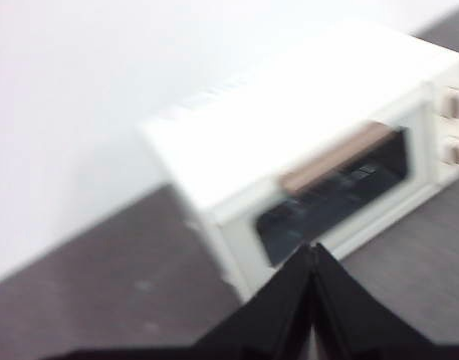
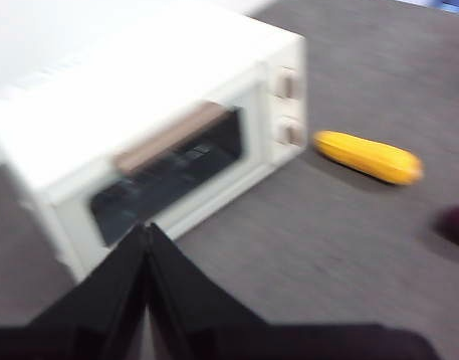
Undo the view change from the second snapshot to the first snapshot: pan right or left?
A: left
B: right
B: right
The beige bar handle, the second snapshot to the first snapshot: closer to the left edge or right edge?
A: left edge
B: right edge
B: right edge
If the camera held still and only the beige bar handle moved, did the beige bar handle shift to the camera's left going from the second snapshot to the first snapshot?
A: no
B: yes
A: no
